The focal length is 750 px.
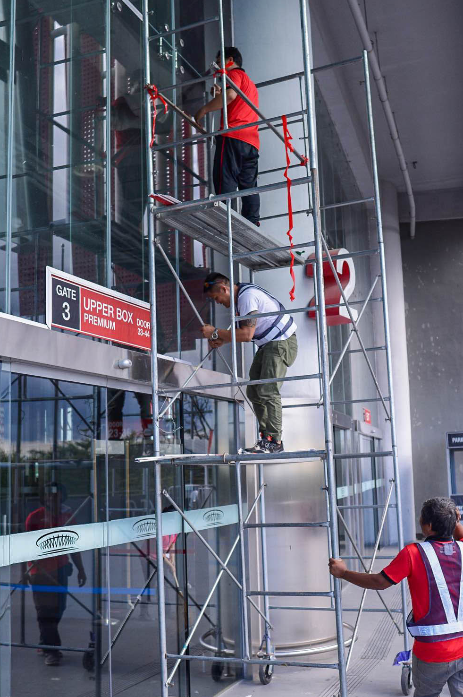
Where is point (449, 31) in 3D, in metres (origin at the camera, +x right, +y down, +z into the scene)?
(3.83, -5.57, 13.23)

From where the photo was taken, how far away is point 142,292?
6532 mm

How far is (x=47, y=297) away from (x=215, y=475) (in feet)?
9.83

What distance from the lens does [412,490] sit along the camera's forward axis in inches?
729

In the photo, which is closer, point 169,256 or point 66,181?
point 66,181

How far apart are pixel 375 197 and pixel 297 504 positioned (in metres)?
3.31

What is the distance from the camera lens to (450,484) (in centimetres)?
1801

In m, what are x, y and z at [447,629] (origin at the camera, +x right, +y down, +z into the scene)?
(1.31, 1.70, 4.46)

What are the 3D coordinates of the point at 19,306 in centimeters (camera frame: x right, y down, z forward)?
(-134, -27, 478)

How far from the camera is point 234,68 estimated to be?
6459 mm

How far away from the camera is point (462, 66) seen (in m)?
14.3

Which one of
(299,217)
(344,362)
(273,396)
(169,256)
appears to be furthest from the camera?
(344,362)

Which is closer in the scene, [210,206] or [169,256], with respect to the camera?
[210,206]

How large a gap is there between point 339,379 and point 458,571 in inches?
385

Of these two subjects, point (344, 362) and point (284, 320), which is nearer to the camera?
point (284, 320)

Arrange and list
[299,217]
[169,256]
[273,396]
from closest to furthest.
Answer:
[273,396]
[169,256]
[299,217]

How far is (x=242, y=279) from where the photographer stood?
8166 millimetres

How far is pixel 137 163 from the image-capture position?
6761 mm

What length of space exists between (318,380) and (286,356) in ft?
8.82

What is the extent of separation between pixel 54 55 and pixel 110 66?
3.20 ft

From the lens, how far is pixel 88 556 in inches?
200

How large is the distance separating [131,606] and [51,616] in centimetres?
99

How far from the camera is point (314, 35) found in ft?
40.5
